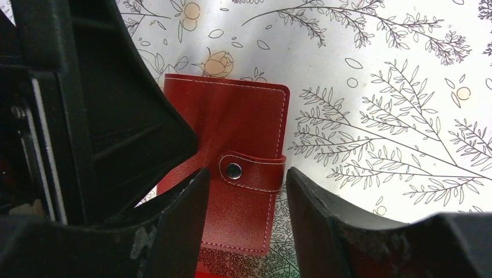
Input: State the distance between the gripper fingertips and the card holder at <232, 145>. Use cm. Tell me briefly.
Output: The distance separating the card holder at <232, 145> from the fingertips is 1.8 centimeters.
